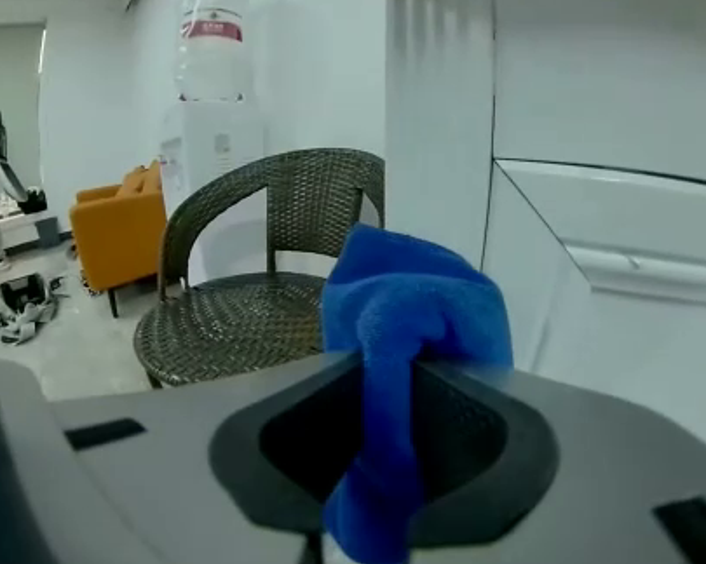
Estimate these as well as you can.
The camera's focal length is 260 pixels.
Question: Tell me the distance between the camera and the white cabinet @ (x=441, y=114). Measure in cm.
Answer: 9.3 centimeters

Question: Tell me the distance between the camera and the spot at (x=217, y=122). Measure in cm.
Answer: 69.5 centimeters

Question: Tell me the distance between the camera and the bunched blue cloth @ (x=415, y=303). Measure in cm.
Answer: 10.2 centimeters

Question: Tell me the distance between the camera and the spot at (x=468, y=101). Measure in cm.
Answer: 8.4 centimeters

Question: Tell me the distance between the camera and the spot at (x=370, y=131). Measure in cm.
Answer: 61.7 centimeters

Question: Tell me the distance between the camera and the spot at (x=373, y=350). Measure in cm.
Answer: 10.4 centimeters

